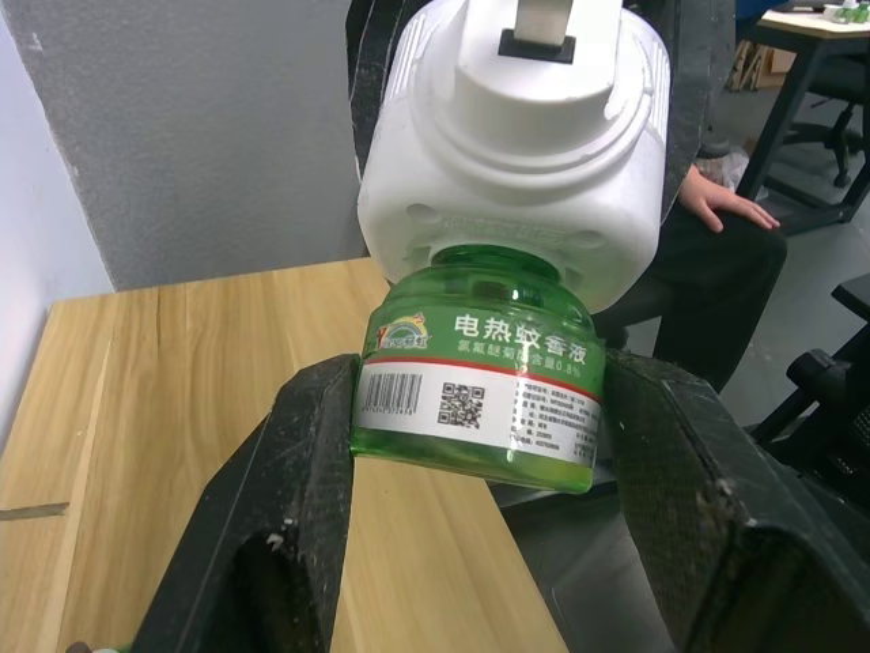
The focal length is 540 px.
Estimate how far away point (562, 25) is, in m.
0.07
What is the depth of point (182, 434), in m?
0.36
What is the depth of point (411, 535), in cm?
30.7
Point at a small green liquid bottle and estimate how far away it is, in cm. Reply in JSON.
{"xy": [481, 374], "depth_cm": 8.1}
